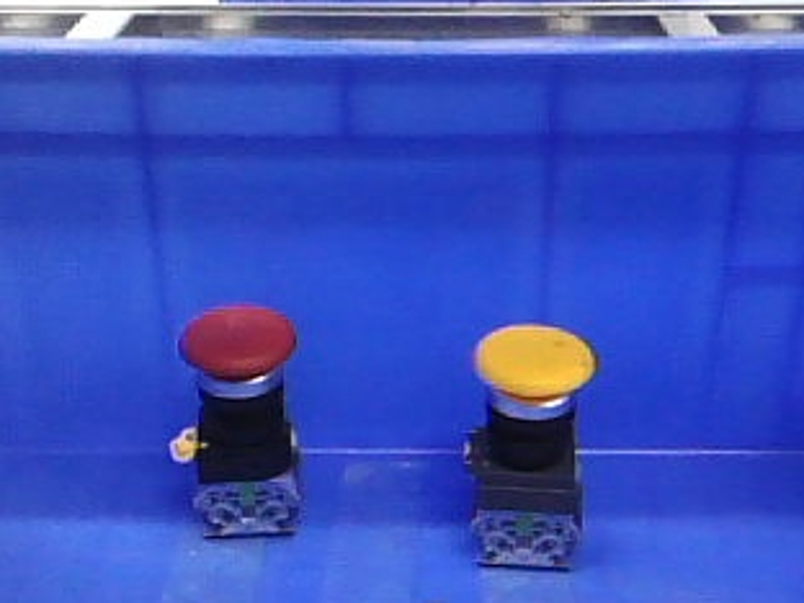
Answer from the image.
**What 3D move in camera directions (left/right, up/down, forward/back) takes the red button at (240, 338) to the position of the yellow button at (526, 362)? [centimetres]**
9.1 cm right, then 0.8 cm down, then 1.6 cm back

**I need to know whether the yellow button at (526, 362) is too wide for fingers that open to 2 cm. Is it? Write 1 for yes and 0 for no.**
1

